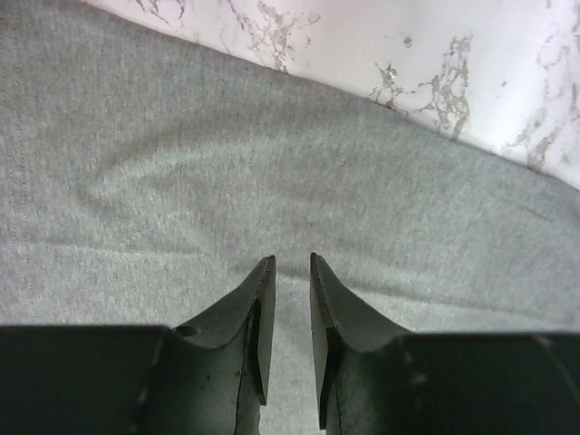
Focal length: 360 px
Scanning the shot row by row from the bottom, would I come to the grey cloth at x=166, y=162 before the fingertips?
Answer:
no
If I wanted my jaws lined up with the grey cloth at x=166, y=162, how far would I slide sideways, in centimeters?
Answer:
left: 7.4
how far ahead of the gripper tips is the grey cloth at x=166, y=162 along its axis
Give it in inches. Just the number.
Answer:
3.1
